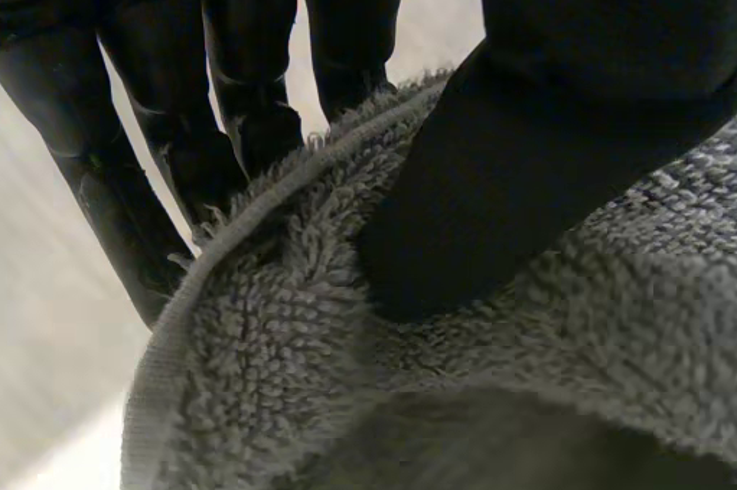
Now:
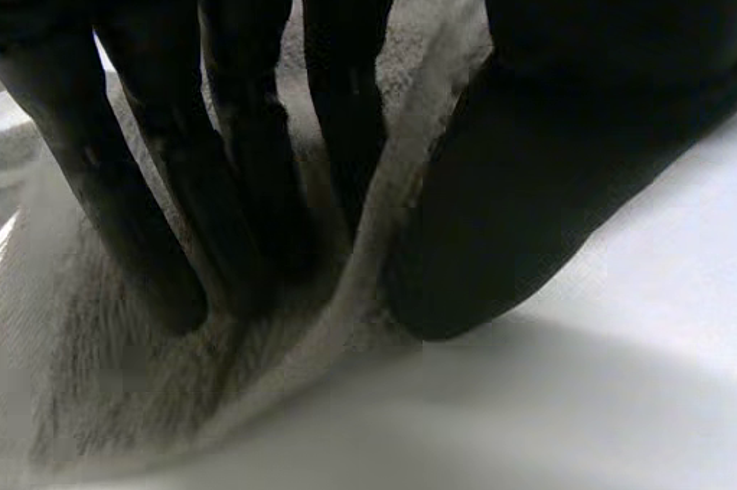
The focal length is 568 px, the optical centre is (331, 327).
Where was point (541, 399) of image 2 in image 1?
out of view
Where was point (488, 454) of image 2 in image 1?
out of view
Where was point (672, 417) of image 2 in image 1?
out of view
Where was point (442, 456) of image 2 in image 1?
out of view
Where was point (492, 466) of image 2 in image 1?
out of view
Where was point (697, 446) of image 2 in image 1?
out of view
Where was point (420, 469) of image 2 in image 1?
out of view
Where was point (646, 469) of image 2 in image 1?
out of view
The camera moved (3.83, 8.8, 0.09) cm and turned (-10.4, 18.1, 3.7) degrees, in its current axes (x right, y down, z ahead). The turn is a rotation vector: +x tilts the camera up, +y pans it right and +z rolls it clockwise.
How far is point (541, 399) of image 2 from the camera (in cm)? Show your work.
In image 1: out of view, so can't triangulate
Depth ~ 13.5 cm
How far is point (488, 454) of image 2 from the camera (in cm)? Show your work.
In image 1: out of view, so can't triangulate
Depth ~ 12.8 cm
